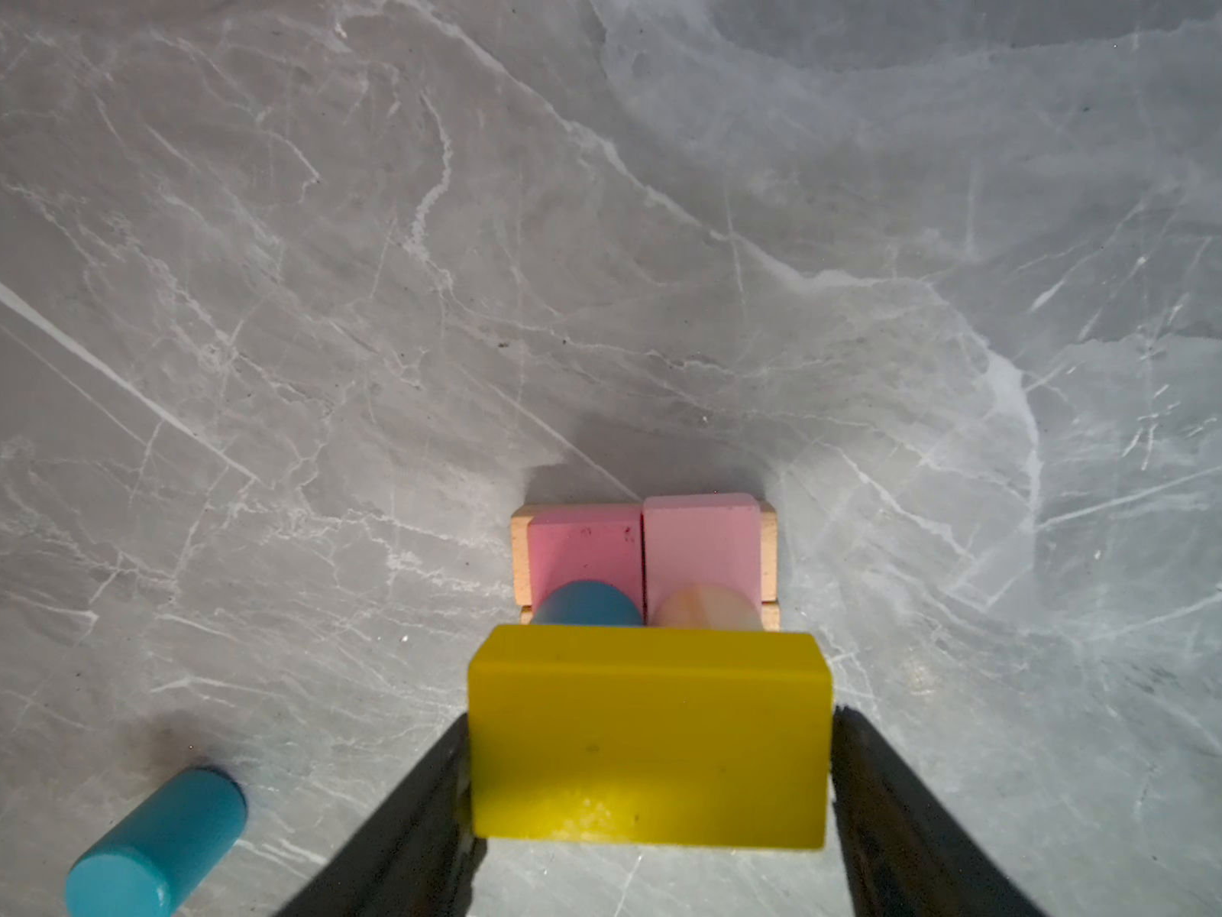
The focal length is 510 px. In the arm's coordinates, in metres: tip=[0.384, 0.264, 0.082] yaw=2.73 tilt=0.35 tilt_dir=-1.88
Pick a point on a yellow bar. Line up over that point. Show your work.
Yellow bar: at (649, 730)
Spot straight below the gripper: (655, 737)
Offset right in the image ≈ 0.000 m
Offset up in the image ≈ 0.008 m
Image right, in the arm's axes = (cos(yaw), sin(yaw)) = (cos(2.73), sin(2.73)) = (-0.916, 0.400)
Image up, in the arm's axes = (-sin(yaw), cos(yaw)) = (-0.400, -0.916)
Move = offset right · image right + offset up · image up = 0.000 · (-0.916, 0.400) + 0.008 · (-0.400, -0.916) = (-0.003, -0.007) m
Target = tip + move = (0.384, 0.264) + (-0.003, -0.007) = (0.381, 0.257) m
Length of the move = √((-0.003)² + (-0.007)²) = 0.008 m
Already lined up (within 0.02 m)? 0.008 < 0.02, so yes
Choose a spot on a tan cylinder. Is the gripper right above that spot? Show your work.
Tan cylinder: at (706, 610)
Spot straight below the gripper: (655, 737)
Offset right in the image ≈ 0.011 m
Offset up in the image ≈ 0.009 m
Image right, in the arm's axes = (cos(yaw), sin(yaw)) = (cos(2.73), sin(2.73)) = (-0.916, 0.400)
Image up, in the arm's axes = (-sin(yaw), cos(yaw)) = (-0.400, -0.916)
Move = offset right · image right + offset up · image up = 0.011 · (-0.916, 0.400) + 0.009 · (-0.400, -0.916) = (-0.014, -0.004) m
Target = tip + move = (0.384, 0.264) + (-0.014, -0.004) = (0.370, 0.260) m
Length of the move = √((-0.014)² + (-0.004)²) = 0.015 m
Lined up (within 0.02 m)? 0.015 < 0.02, so yes
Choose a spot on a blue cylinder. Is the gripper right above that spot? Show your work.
Blue cylinder: at (586, 604)
Spot straight below the gripper: (655, 737)
Offset right in the image ≈ -0.016 m
Offset up in the image ≈ 0.012 m
Image right, in the arm's axes = (cos(yaw), sin(yaw)) = (cos(2.73), sin(2.73)) = (-0.916, 0.400)
Image up, in the arm's axes = (-sin(yaw), cos(yaw)) = (-0.400, -0.916)
Move = offset right · image right + offset up · image up = -0.016 · (-0.916, 0.400) + 0.012 · (-0.400, -0.916) = (0.010, -0.017) m
Target = tip + move = (0.384, 0.264) + (0.010, -0.017) = (0.394, 0.247) m
Length of the move = √(0.010² + (-0.017)²) = 0.01972 m
Lined up (within 0.02 m)? 0.01972 < 0.02, so yes
